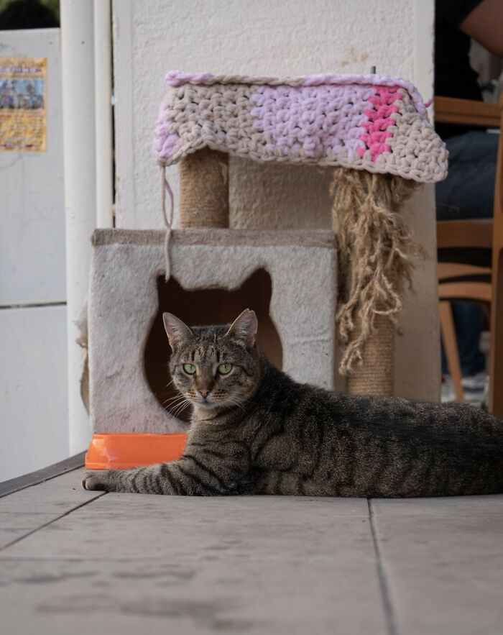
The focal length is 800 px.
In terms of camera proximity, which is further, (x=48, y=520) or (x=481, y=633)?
(x=48, y=520)

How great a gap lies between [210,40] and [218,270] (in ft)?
3.08

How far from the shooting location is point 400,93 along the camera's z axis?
2455 mm

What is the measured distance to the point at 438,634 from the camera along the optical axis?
83 cm

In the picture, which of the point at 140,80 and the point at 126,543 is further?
the point at 140,80

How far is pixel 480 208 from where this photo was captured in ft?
10.1

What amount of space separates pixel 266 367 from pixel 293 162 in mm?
741

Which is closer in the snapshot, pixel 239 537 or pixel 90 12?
pixel 239 537

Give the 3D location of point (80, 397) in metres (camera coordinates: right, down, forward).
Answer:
(-0.66, 0.31, 3.05)

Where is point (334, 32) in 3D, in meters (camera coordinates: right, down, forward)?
(0.30, -1.02, 2.86)

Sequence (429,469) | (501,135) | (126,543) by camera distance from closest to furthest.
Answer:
1. (126,543)
2. (429,469)
3. (501,135)

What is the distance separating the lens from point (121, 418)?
8.10 ft

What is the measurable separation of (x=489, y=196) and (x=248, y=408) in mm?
1544

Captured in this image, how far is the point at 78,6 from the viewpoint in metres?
3.03

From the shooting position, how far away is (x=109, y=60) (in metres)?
2.94

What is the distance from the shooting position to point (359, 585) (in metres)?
1.02

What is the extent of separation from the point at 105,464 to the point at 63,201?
163 centimetres

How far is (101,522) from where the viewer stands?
1469mm

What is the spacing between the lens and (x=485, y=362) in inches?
251

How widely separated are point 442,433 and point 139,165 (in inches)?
61.9

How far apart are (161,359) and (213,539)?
181 cm

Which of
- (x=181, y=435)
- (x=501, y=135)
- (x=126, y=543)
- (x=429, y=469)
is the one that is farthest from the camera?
(x=501, y=135)

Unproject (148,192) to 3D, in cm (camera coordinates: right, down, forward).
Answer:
(-38, -46, 290)
